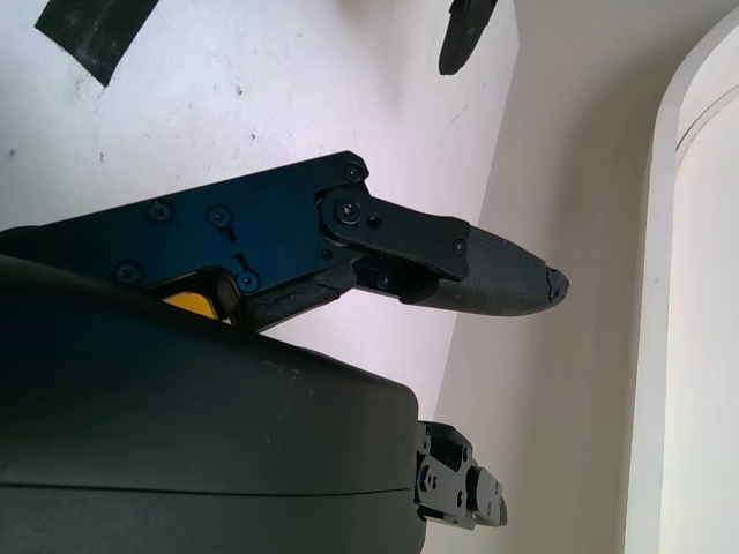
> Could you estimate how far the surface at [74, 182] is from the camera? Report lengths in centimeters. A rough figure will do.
18 cm.
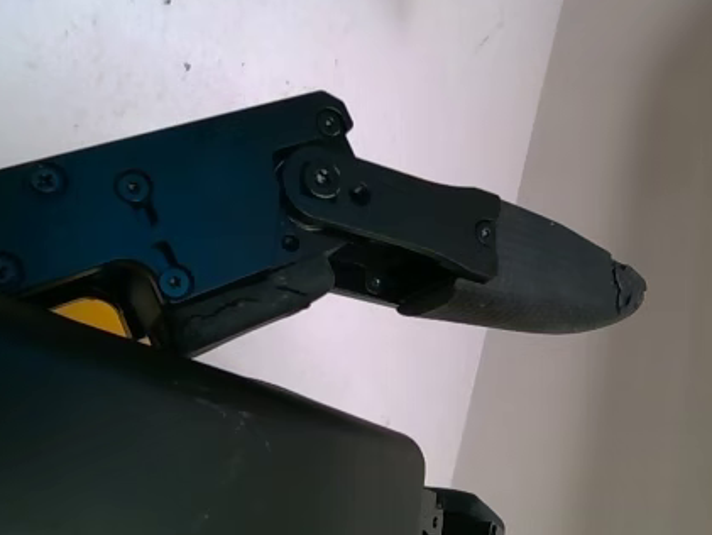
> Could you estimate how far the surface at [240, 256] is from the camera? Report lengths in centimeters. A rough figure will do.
8 cm.
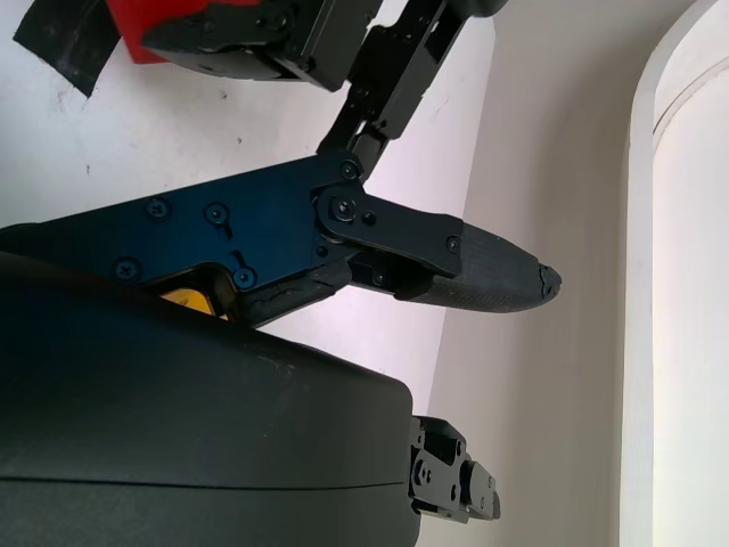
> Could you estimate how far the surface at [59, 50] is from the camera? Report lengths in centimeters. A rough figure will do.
17 cm.
